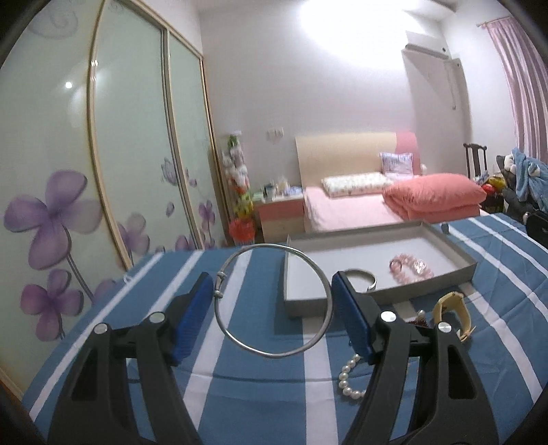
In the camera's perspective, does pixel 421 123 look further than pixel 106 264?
Yes

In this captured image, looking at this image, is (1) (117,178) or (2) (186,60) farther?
(2) (186,60)

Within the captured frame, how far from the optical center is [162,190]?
3.966ft

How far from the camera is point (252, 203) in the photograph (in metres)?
2.172

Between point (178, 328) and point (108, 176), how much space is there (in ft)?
3.331

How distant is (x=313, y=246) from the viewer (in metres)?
0.434

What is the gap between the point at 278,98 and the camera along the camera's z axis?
1973mm

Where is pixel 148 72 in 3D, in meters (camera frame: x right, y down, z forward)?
(-0.846, -1.017, 0.948)

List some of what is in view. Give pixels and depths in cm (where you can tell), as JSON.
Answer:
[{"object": "tray", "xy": [395, 294], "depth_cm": 23.8}, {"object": "pearl bracelet", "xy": [349, 380]}, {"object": "dark red bead string", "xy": [419, 321]}, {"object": "open bangle", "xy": [361, 278]}]

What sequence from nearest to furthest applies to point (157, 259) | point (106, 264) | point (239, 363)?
point (239, 363) → point (157, 259) → point (106, 264)

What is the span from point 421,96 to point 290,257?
2.799 metres

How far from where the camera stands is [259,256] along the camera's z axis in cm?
45.0

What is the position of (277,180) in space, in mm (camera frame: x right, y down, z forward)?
(39, -467, 2272)

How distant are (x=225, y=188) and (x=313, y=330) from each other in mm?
2254

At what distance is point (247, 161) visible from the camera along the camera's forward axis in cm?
222.4

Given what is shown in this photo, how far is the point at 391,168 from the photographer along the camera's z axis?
6.378ft

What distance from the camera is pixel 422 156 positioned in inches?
79.94

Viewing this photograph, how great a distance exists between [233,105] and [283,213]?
1306 millimetres
